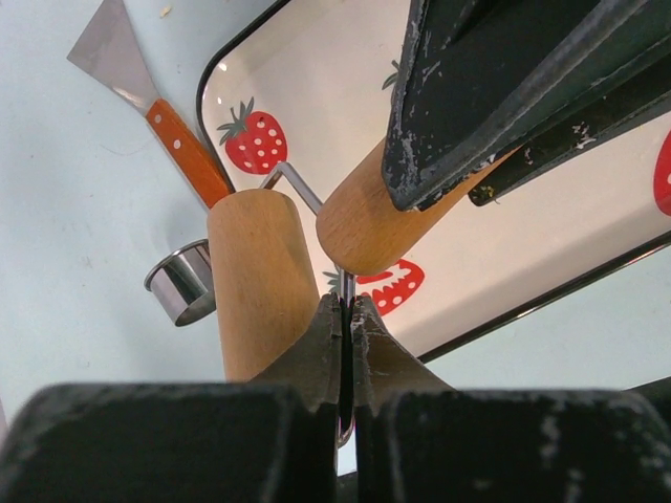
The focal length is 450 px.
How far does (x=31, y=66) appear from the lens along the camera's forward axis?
452mm

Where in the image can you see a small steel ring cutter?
[182,281]

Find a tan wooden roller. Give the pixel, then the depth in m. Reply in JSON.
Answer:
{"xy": [259, 283], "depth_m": 0.161}

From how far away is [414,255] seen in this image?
0.958ft

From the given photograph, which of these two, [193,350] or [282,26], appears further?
[193,350]

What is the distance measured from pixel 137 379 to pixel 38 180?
221mm

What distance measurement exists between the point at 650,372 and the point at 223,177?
304 millimetres

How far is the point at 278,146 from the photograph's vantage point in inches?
13.13

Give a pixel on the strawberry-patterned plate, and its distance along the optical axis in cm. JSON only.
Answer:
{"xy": [327, 94], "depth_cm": 31.9}

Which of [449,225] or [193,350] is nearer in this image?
[449,225]

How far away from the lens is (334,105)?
1.037 ft

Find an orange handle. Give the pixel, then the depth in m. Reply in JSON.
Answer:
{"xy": [186, 152], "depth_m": 0.356}

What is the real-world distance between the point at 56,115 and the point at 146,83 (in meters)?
0.116

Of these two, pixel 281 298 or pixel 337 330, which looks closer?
pixel 337 330

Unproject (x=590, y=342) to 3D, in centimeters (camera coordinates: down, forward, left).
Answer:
(5.3, 25.3, -14.8)

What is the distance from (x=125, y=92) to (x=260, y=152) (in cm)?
15.4

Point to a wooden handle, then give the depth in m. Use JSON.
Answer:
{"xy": [369, 220], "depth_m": 0.120}

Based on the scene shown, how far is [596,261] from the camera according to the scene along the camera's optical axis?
250 millimetres

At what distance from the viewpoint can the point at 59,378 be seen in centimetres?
43.1

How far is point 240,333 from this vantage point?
0.514ft

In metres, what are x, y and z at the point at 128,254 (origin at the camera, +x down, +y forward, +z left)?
(0.002, 0.397, 0.179)

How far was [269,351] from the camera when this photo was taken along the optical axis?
15.1cm
